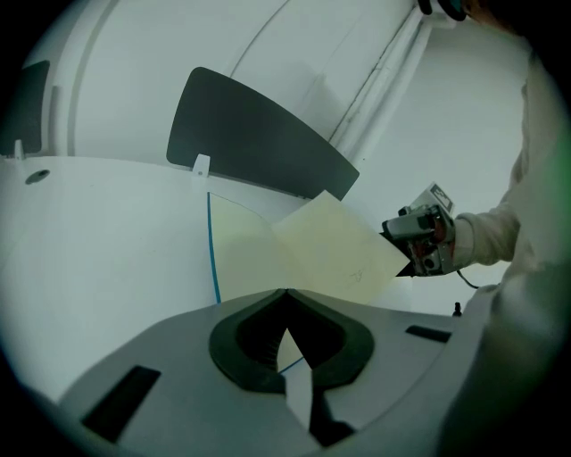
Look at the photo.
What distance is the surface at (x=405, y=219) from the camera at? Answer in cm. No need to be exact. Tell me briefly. In camera coordinates, the surface at (x=405, y=219) has a depth of 14 cm.
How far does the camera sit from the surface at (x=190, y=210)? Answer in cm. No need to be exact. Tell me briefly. The surface at (x=190, y=210) sits 23 cm from the camera.
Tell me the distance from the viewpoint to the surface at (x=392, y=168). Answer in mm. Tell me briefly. From where the picture was taken, the surface at (x=392, y=168) is about 635 mm away.
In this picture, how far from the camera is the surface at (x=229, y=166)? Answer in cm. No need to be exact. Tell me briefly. The estimated depth of the surface at (x=229, y=166) from the camera is 36 cm.
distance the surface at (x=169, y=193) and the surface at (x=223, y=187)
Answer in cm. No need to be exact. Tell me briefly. distance from the surface at (x=169, y=193) to the surface at (x=223, y=187) is roughly 15 cm
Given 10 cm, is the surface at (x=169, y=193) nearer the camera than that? no
